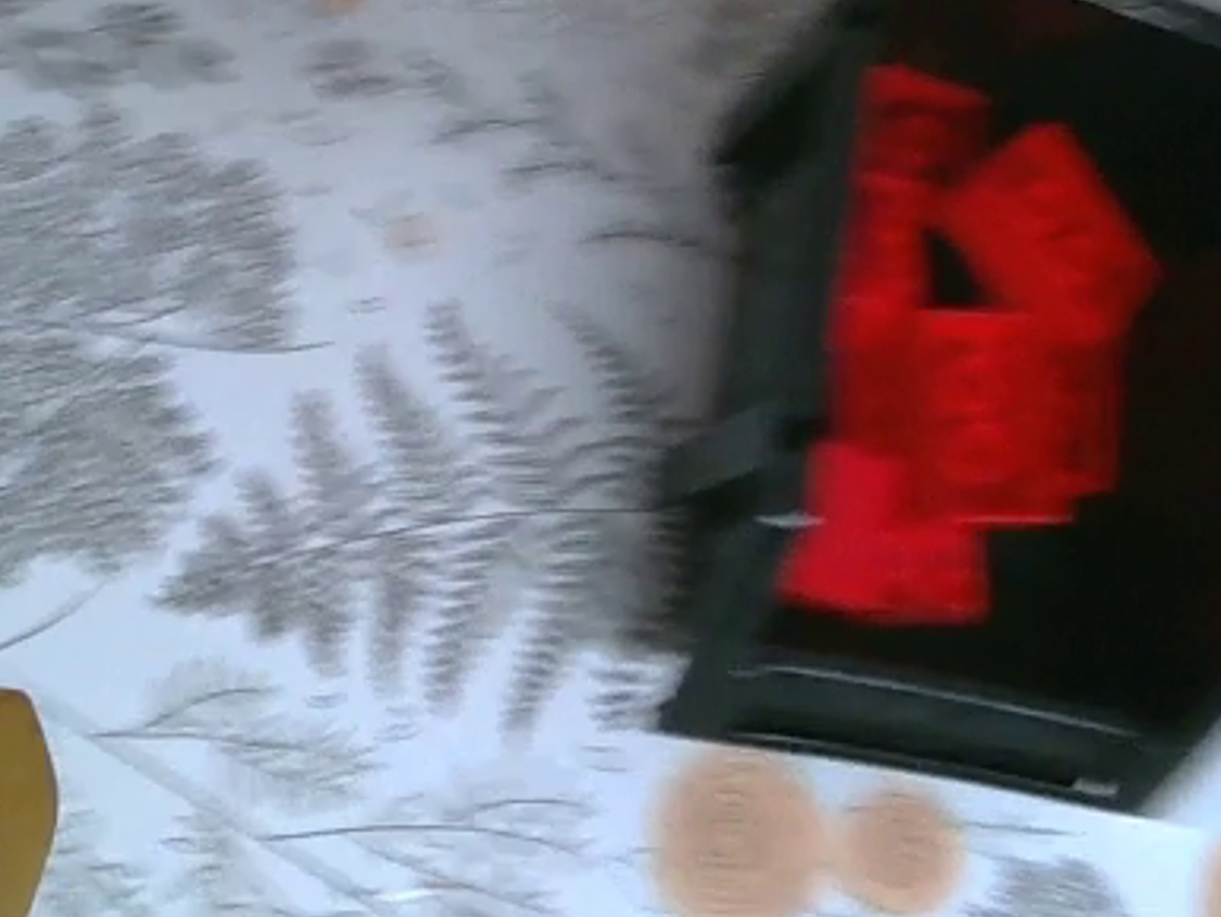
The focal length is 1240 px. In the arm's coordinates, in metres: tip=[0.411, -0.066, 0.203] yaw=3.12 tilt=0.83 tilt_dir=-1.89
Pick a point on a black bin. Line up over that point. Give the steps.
Black bin: pixel (975, 713)
Spot straight below the gripper: (388, 723)
Gap right in the image ≈ 0.116 m
Gap up in the image ≈ 0.001 m
Image right, in the arm's axes = (cos(yaw), sin(yaw)) = (cos(3.12), sin(3.12)) = (-1.000, 0.022)
Image up, in the arm's axes = (-sin(yaw), cos(yaw)) = (-0.022, -1.000)
Move = gap right * image right + gap up * image up = 0.116 * (-1.000, 0.022) + 0.001 * (-0.022, -1.000) = (-0.116, 0.002) m
Target = tip + move = (0.411, -0.066) + (-0.116, 0.002) = (0.295, -0.064) m
Length of the move = sqrt((-0.116)^2 + 0.002^2) = 0.116 m
Lined up before moving (within 0.02 m)? 0.116 >= 0.02, so no
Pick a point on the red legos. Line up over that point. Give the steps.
Red legos: pixel (975, 349)
Spot straight below the gripper: (388, 723)
Gap right in the image ≈ 0.125 m
Gap up in the image ≈ 0.081 m
Image right, in the arm's axes = (cos(yaw), sin(yaw)) = (cos(3.12), sin(3.12)) = (-1.000, 0.022)
Image up, in the arm's axes = (-sin(yaw), cos(yaw)) = (-0.022, -1.000)
Move = gap right * image right + gap up * image up = 0.125 * (-1.000, 0.022) + 0.081 * (-0.022, -1.000) = (-0.127, -0.078) m
Target = tip + move = (0.411, -0.066) + (-0.127, -0.078) = (0.284, -0.144) m
Length of the move = sqrt((-0.127)^2 + (-0.078)^2) = 0.149 m
Lined up before moving (within 0.02 m)? 0.149 >= 0.02, so no
